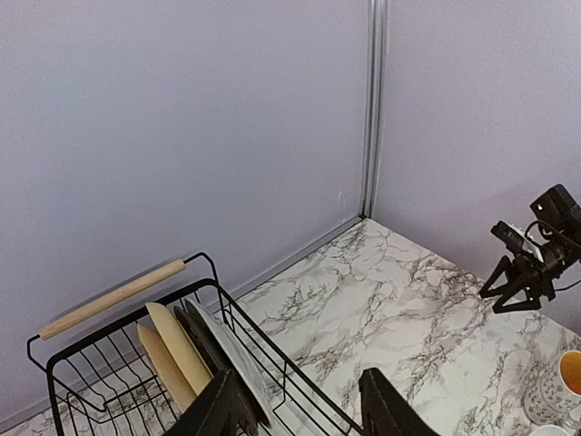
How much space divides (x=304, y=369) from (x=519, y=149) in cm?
58.8

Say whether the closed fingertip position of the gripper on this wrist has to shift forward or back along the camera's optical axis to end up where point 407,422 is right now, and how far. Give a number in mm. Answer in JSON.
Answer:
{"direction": "back", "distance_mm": 34}

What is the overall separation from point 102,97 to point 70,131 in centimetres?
6.2

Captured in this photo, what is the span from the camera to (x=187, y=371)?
0.289 m

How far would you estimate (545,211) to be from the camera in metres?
0.385

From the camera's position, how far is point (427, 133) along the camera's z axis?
2.116 ft

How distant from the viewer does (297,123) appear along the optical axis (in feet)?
1.926

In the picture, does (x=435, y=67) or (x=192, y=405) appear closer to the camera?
(x=192, y=405)

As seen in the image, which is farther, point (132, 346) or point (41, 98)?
point (132, 346)

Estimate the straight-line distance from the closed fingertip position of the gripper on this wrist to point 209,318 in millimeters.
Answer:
265

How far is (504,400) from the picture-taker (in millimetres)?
388

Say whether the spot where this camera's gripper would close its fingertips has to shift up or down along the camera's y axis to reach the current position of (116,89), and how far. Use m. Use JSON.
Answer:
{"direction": "up", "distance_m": 0.236}

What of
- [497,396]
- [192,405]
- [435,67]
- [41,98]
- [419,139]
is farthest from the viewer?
[419,139]

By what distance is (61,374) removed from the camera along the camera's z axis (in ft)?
1.357

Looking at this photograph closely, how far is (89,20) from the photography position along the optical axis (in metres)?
0.271

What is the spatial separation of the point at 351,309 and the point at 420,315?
143mm

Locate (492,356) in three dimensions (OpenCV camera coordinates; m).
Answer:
(0.374, 0.251, 0.464)

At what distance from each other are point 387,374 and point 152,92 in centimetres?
58.1

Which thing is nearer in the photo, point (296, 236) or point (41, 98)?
point (41, 98)

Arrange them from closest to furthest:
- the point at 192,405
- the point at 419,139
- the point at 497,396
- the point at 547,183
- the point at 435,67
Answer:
the point at 192,405 → the point at 497,396 → the point at 547,183 → the point at 435,67 → the point at 419,139

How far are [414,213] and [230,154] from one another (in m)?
0.505

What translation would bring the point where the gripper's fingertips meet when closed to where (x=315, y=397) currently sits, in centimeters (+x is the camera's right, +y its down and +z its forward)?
(3.1, 22.7, 35.0)

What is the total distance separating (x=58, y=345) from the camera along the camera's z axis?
396 millimetres

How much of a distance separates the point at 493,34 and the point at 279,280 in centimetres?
68.3

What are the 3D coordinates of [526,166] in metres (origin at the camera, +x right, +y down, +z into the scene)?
(0.465, -0.116, 0.489)

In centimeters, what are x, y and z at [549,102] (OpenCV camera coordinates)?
(46.8, -22.5, 40.0)

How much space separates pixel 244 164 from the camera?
1.782 feet
